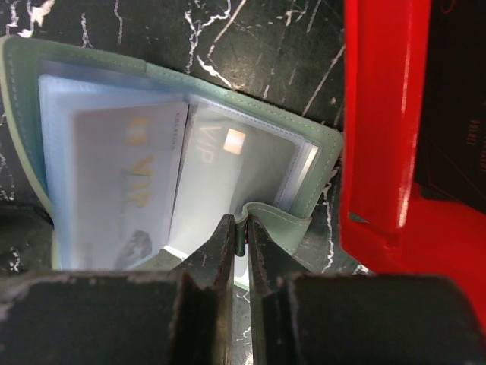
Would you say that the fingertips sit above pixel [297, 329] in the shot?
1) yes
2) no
1
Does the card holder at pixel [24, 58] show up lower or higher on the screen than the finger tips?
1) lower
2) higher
2
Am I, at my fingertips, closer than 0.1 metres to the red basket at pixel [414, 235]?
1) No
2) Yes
2
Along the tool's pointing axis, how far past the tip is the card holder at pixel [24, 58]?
1.8 centimetres
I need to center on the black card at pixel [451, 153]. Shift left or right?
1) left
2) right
2
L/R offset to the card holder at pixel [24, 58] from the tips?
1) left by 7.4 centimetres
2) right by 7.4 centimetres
1
